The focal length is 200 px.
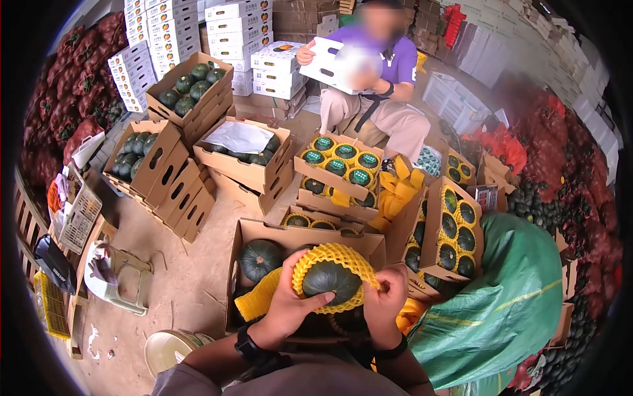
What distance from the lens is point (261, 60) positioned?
35.55 inches

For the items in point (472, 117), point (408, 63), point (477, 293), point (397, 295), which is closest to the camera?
point (397, 295)

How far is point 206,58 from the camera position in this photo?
26.47 inches

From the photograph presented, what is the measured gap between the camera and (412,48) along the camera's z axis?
65.8 cm

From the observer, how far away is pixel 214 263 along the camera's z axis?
75.7cm

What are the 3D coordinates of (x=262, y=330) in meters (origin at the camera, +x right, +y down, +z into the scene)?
(-0.088, 0.196, 0.235)

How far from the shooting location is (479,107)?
4.799ft

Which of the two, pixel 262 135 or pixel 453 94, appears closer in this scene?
pixel 262 135

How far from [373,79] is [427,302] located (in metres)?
0.88

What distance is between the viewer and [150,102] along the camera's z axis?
540 millimetres

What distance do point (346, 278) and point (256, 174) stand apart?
532mm

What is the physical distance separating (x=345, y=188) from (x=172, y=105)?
0.79m

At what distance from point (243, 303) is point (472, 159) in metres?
1.72

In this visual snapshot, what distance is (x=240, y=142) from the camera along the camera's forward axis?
0.74 metres

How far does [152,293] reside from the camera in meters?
0.58

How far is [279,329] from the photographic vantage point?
239 mm

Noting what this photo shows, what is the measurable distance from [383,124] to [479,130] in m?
1.42

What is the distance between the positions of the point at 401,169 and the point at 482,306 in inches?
34.38

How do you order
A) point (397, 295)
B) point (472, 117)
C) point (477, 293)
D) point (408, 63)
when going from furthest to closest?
point (472, 117)
point (408, 63)
point (477, 293)
point (397, 295)

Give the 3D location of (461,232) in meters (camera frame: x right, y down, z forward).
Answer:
(0.498, 0.137, 0.596)

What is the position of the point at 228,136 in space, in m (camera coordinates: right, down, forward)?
(-0.391, -0.241, 0.749)

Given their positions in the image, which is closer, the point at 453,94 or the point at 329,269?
the point at 329,269
